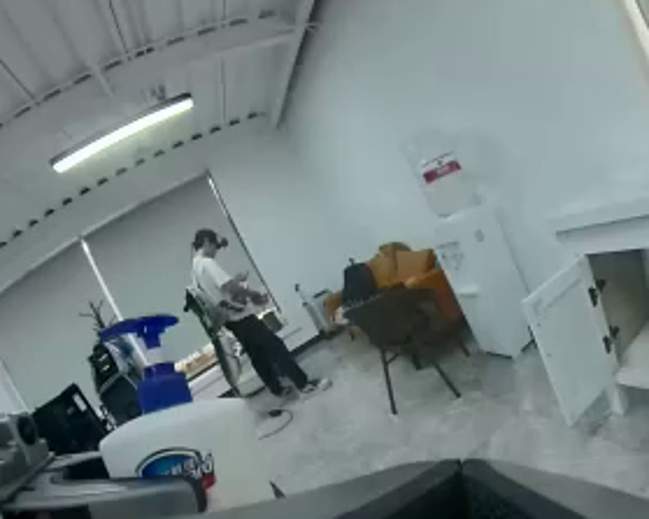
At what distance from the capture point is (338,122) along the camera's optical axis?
9.935ft

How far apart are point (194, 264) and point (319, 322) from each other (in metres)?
1.686

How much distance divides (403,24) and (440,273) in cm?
153.4

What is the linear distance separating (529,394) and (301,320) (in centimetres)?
324.0

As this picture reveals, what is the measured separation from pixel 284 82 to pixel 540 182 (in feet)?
9.724

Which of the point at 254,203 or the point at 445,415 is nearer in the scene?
the point at 445,415

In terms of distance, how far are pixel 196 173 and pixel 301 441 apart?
3.246 m

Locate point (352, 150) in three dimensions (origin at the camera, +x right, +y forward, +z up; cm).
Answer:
(20.2, 300.1, 92.3)

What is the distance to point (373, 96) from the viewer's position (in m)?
2.400

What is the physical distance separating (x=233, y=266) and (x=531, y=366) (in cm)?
350.6

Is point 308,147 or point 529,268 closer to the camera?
point 529,268

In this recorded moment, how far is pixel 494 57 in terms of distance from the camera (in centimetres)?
136.6

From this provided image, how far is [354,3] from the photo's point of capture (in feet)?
7.166

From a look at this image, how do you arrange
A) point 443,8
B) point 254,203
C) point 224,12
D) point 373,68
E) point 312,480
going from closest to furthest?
point 443,8 → point 312,480 → point 373,68 → point 224,12 → point 254,203

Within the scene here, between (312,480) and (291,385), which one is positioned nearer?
(312,480)

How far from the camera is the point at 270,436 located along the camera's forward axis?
2547 mm

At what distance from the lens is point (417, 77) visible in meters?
1.906

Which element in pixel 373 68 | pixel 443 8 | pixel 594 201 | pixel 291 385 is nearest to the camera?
pixel 594 201

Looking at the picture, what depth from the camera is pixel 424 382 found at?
202.8cm

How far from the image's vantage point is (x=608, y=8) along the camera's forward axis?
81.4cm

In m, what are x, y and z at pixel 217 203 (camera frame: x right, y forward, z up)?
(-1.250, 4.331, 0.638)

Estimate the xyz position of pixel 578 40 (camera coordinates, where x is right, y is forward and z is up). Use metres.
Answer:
(0.857, 0.969, 0.862)

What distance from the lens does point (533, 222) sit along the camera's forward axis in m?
1.512
